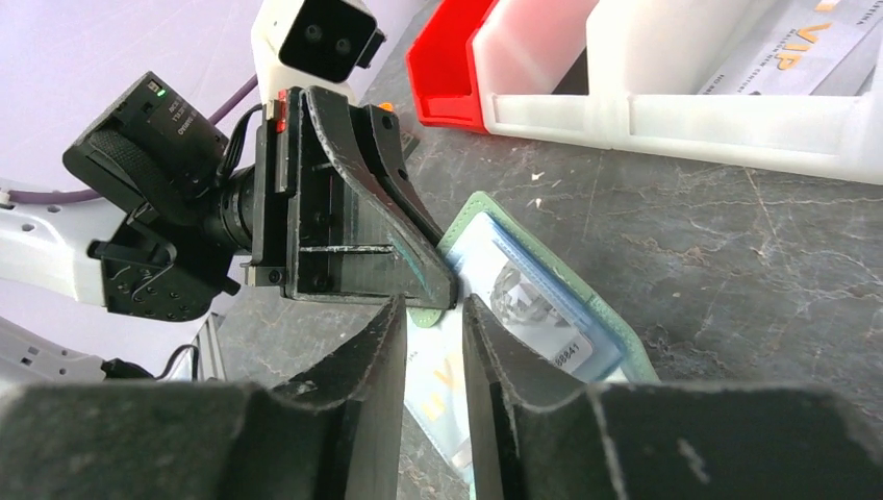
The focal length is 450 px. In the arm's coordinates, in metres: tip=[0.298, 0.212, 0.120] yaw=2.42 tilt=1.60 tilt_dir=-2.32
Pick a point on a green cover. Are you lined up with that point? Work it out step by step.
Green cover: at (504, 219)
Spot straight below the gripper: (602, 405)
Gap right in the image ≈ 0.023 m, after correcting for the viewing angle (in raw pixels, the point is left of the landing spot)
Gap up in the image ≈ 0.033 m
Image right, in the arm's axes = (cos(yaw), sin(yaw)) = (cos(2.42), sin(2.42)) = (-0.751, 0.661)
Image up, in the arm's axes = (-sin(yaw), cos(yaw)) = (-0.661, -0.751)
Move = gap right × image right + gap up × image up = 0.023 × (-0.751, 0.661) + 0.033 × (-0.661, -0.751) = (-0.039, -0.010) m
New position = tip + move = (0.298, 0.212) + (-0.039, -0.010) = (0.259, 0.202) m
Distance to move = √((-0.039)² + (-0.010)²) = 0.040 m
Lined up (within 0.02 m)? 0.040 ≥ 0.02, so no
